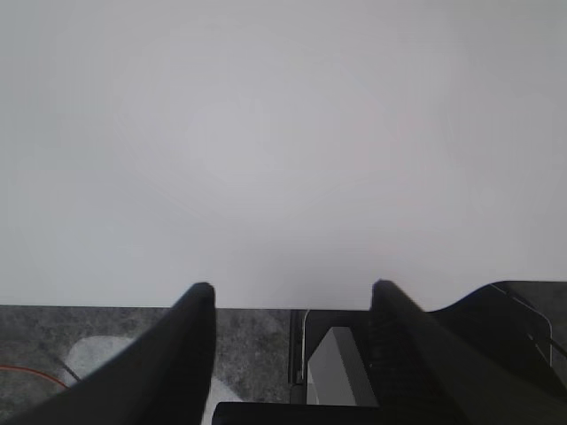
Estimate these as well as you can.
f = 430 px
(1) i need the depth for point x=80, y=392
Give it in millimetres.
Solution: around 69 mm
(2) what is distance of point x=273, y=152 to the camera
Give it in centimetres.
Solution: around 32 cm
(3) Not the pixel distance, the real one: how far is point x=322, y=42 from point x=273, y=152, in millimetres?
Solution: around 90 mm
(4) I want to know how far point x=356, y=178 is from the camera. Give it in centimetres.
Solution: around 32 cm
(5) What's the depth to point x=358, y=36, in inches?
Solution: around 13 in
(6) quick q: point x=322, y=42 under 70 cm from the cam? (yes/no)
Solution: yes
